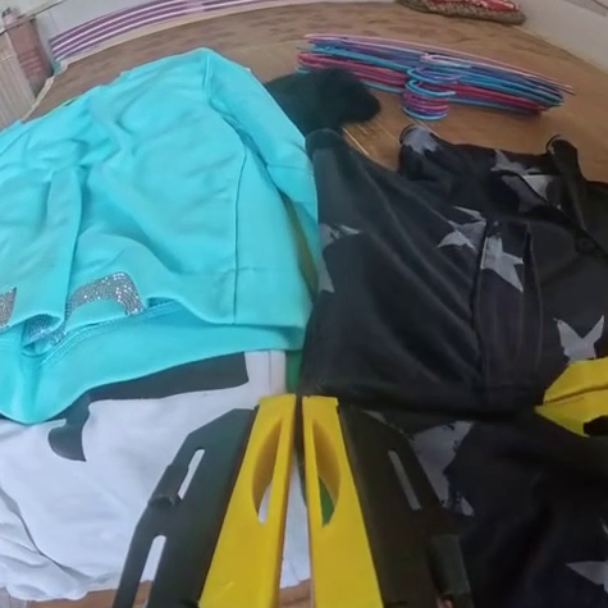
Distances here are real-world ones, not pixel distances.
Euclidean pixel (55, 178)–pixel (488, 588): 0.555 meters.
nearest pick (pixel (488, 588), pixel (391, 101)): Pixel (488, 588).
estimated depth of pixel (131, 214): 0.270 meters.
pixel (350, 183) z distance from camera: 0.289 meters.
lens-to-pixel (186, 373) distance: 0.189 meters.
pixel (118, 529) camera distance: 0.176 meters.
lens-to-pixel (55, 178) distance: 0.366 meters.
